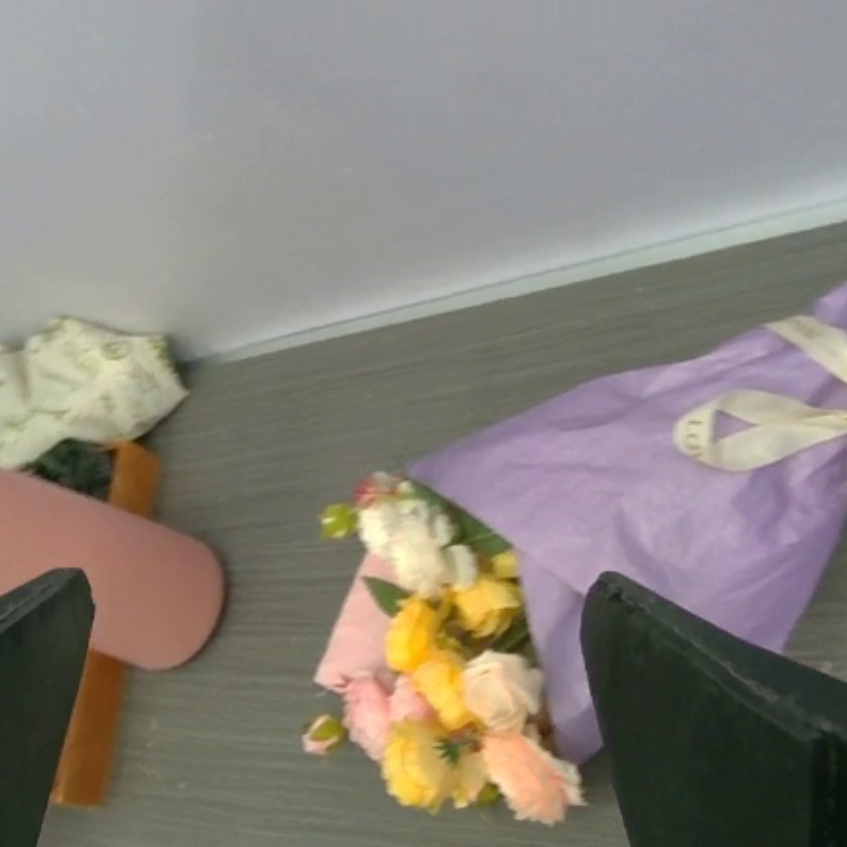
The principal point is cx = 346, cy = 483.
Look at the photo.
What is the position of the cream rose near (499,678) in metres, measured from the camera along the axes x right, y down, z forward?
(0.083, 0.106, 0.463)
